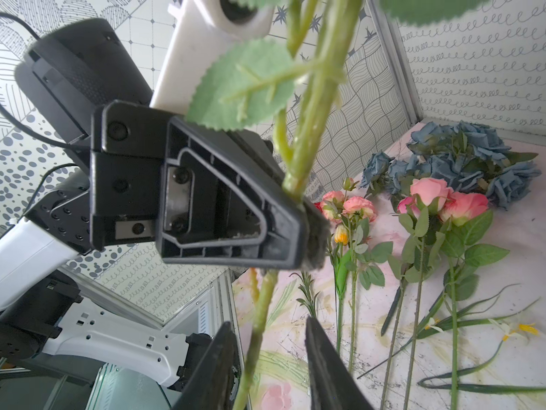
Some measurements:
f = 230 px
which is deeper the spot at pixel column 241, row 313 or the spot at pixel column 159, row 308 The spot at pixel column 159, row 308
What's the distance to the spot at pixel column 156, row 365 from the camera position, in cm? A rough figure will do. 37 centimeters
Now find how far the spot at pixel column 241, row 313 is from the spot at pixel column 410, row 369. Answer in cm. A rough figure will do. 38 centimeters
Judging from the image, how far is the spot at pixel column 119, row 111 from the spot at pixel column 159, row 308, in cm? A rough figure will do. 80 centimeters
